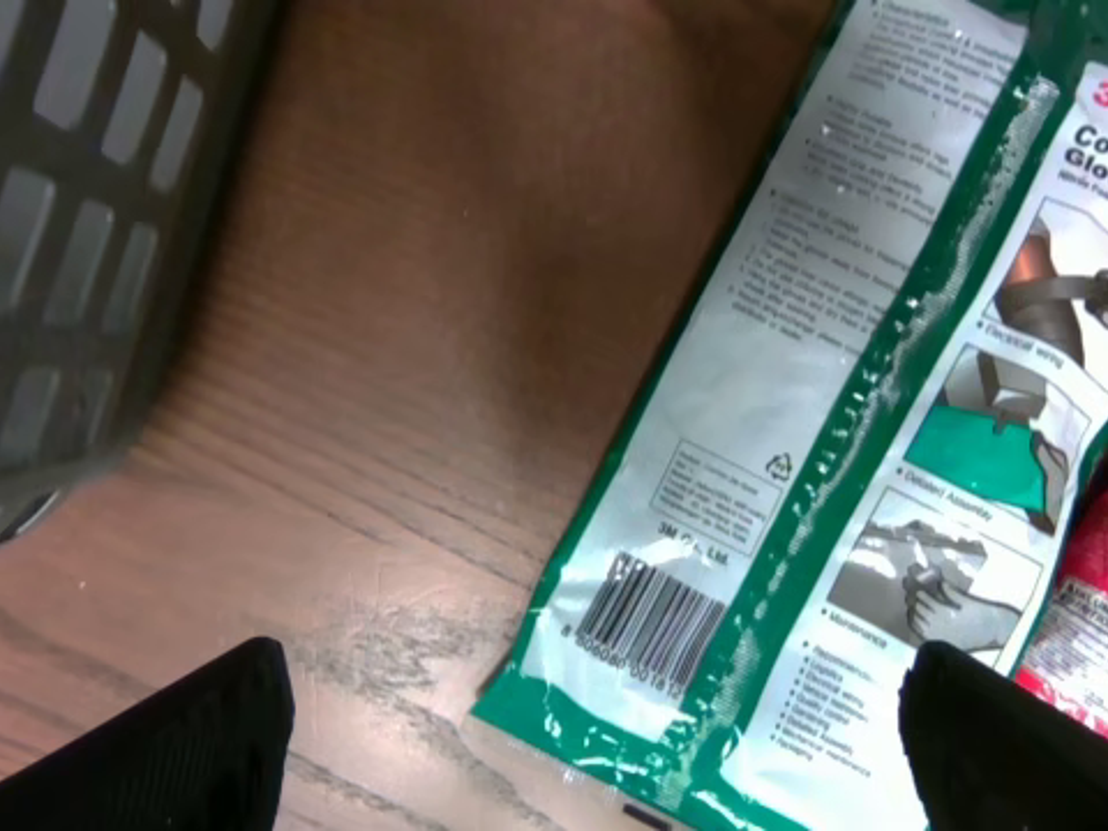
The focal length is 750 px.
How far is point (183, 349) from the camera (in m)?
0.229
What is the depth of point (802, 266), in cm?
22.1
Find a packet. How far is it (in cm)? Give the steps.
Location: (1014, 171)
Endpoints: (704, 283), (1083, 479)
Span in the image = sqrt((1083 - 704)^2 + (479 - 283)^2) = 427 px
Real span: about 12.5 cm
Distance = focal length * real span / span in the image = 750 * 12.5 / 427 = 22.0 cm
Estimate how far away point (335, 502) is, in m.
0.231
